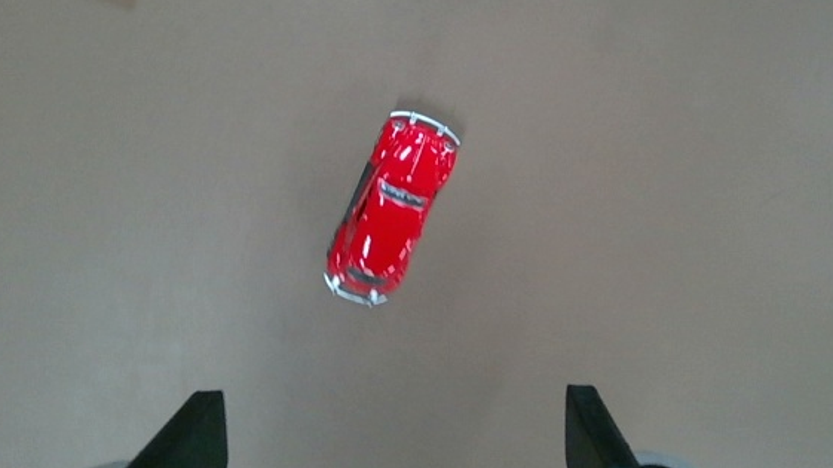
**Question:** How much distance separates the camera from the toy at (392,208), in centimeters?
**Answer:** Approx. 31.9cm.

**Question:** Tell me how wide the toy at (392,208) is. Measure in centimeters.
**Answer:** Approx. 4.4cm.

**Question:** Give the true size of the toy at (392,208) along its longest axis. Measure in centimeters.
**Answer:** Approx. 12.0cm.

